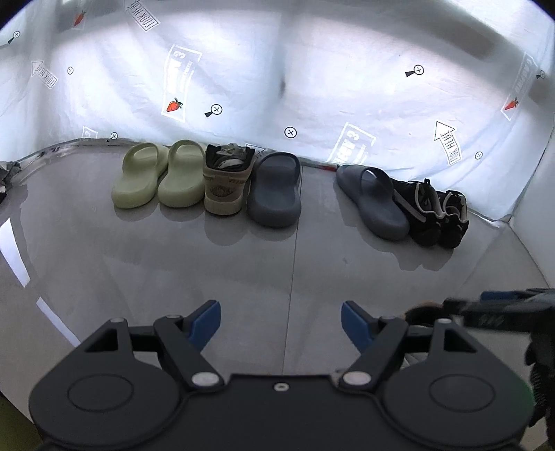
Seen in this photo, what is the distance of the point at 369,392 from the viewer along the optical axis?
0.054 meters

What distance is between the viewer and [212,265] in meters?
0.371

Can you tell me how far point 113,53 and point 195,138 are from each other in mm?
379

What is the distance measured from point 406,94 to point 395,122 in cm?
7.9

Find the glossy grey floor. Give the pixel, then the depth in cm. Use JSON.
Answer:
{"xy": [295, 264], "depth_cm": 39.7}

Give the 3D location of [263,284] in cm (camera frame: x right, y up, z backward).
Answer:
(-2.6, -6.3, -35.9)

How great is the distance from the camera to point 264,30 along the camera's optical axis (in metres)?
0.443

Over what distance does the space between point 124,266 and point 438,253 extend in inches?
22.72

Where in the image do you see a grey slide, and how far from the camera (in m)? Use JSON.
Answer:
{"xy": [276, 193], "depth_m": 0.486}

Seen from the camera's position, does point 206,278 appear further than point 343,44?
No

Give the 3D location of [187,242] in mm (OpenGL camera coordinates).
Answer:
(-152, -6, -399)

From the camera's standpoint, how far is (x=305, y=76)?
514mm

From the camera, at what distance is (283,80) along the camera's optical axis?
0.526m

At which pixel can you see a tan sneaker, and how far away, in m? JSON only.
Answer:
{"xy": [227, 182], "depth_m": 0.425}

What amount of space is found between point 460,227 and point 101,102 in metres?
1.013

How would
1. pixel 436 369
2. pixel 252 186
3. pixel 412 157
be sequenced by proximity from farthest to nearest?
pixel 412 157, pixel 252 186, pixel 436 369

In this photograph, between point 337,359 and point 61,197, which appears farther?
point 61,197

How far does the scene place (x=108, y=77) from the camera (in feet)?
1.667

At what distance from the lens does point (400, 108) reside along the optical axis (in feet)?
1.717

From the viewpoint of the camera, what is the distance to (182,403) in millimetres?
49
